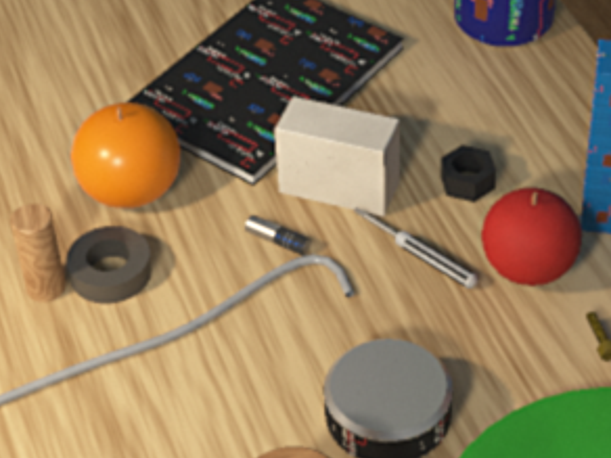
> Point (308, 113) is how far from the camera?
~123.1 cm.
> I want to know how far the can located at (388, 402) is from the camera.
~108.1 cm.
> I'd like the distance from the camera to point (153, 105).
~132.9 cm.
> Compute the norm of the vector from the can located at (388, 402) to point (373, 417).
~1.5 cm.
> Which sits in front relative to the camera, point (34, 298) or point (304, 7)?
Point (34, 298).
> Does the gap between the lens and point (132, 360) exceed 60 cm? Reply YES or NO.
YES.
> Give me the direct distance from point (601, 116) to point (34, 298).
~42.5 cm.
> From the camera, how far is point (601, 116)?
~114.3 cm.
